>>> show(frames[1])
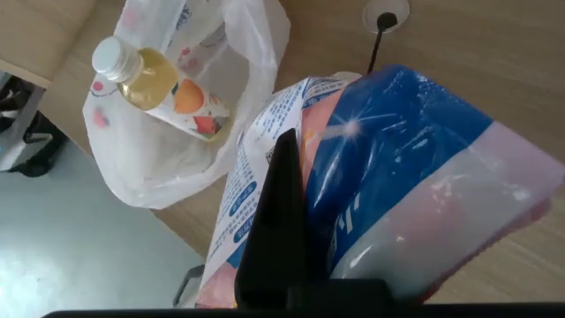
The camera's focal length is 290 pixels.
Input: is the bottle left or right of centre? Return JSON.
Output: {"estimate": "left"}
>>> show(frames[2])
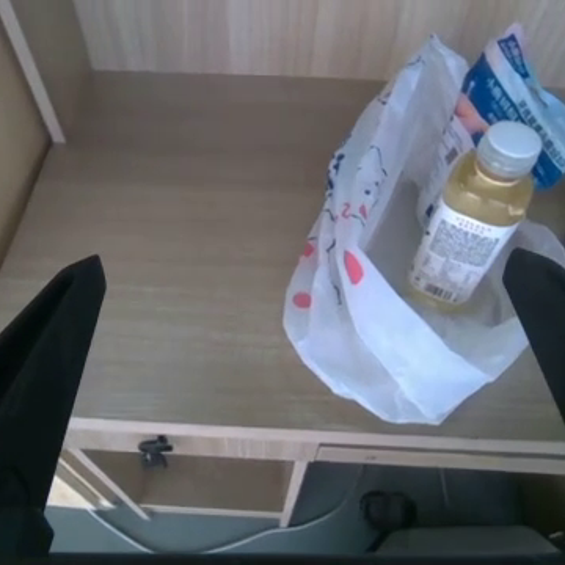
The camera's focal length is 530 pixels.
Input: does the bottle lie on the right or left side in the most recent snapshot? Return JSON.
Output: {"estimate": "right"}
